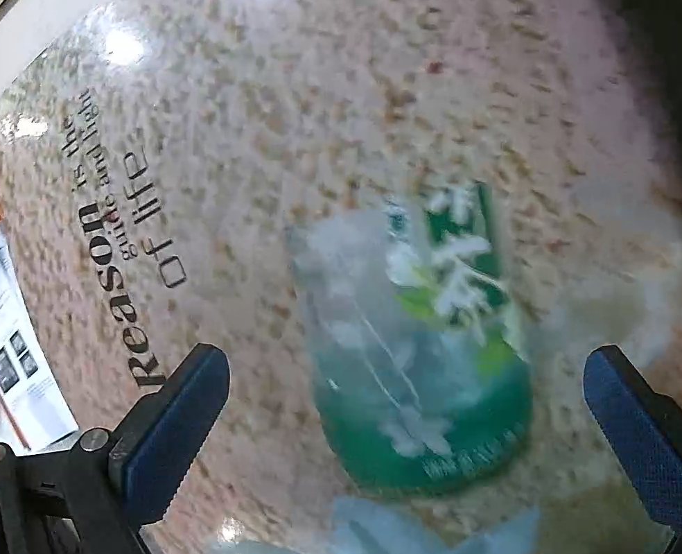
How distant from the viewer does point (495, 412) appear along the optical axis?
0.309ft

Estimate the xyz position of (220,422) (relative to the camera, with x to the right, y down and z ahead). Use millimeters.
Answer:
(-54, 64, 175)

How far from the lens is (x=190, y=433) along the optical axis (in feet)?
0.311

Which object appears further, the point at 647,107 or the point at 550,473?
the point at 550,473

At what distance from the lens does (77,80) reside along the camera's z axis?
163 mm

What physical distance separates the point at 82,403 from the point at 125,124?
14.2cm

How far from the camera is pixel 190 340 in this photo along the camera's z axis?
0.170m

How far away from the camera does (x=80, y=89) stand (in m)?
0.163

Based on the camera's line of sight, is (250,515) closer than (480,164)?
No

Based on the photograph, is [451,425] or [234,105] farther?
[234,105]

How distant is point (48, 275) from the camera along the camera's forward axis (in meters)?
0.181

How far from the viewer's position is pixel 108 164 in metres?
0.165

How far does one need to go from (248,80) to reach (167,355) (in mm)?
118

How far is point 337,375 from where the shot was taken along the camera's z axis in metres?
0.101

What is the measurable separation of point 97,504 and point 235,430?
12.1 centimetres

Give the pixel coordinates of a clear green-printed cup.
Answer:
(422,341)

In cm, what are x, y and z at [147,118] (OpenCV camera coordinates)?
(-8.4, -6.3, 15.8)

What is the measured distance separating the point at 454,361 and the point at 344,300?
2.8 cm
